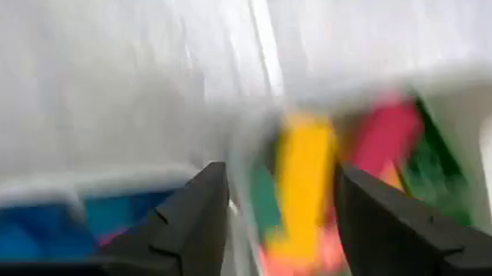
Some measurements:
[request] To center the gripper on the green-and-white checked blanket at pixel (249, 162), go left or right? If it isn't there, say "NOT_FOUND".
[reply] NOT_FOUND
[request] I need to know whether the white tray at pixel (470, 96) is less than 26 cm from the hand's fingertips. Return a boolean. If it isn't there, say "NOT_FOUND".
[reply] true
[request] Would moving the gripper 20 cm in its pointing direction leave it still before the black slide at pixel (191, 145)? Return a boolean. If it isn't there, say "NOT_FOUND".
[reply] NOT_FOUND
